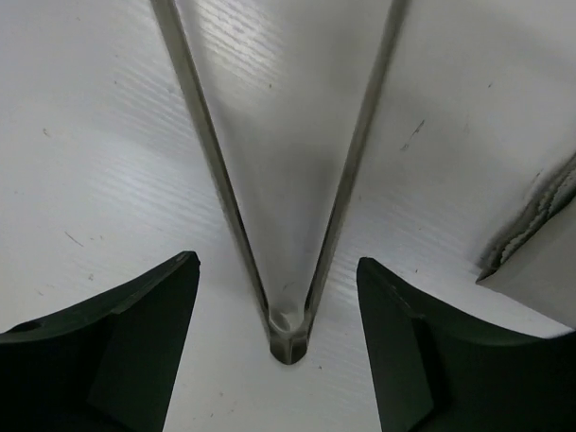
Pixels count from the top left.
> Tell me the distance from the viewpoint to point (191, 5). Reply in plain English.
The depth of point (191, 5) is 0.150 m.
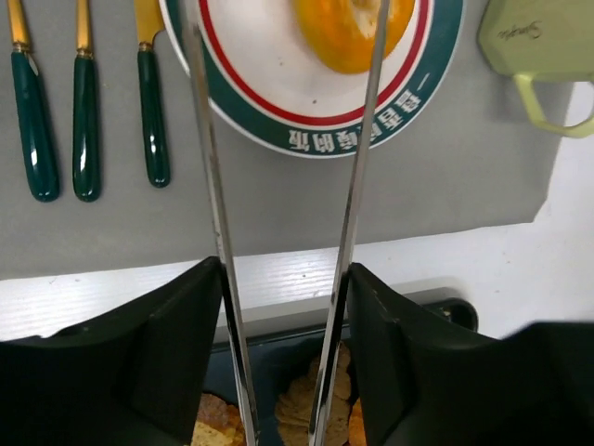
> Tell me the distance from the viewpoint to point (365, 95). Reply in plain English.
The depth of point (365, 95) is 0.261 m.
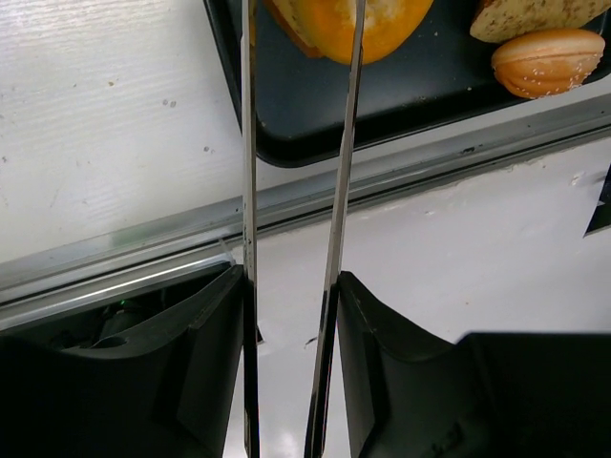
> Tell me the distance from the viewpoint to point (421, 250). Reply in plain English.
The depth of point (421, 250) is 0.385 m.
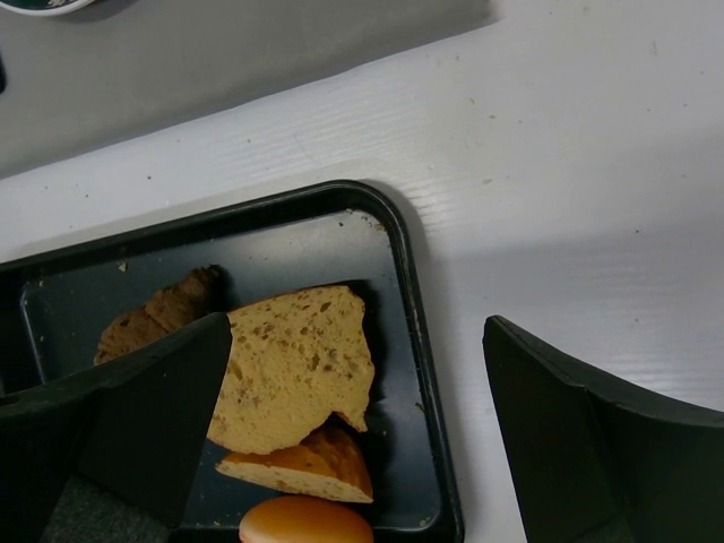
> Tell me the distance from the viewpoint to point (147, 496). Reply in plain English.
The depth of point (147, 496) is 0.098 m.
